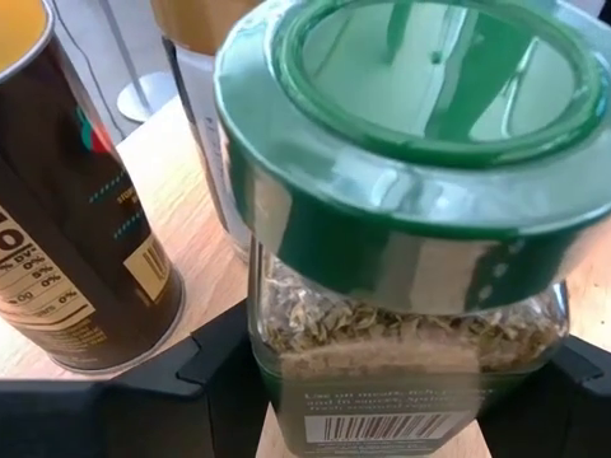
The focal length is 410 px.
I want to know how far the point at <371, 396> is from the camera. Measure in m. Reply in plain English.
0.073 m or so.

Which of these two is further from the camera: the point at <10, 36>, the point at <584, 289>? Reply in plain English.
The point at <584, 289> is farther.

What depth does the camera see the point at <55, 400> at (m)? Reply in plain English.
0.036 m from the camera.

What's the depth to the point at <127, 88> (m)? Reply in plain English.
It's about 1.841 m away.

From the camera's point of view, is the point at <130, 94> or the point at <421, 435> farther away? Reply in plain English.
The point at <130, 94>, I'd say.

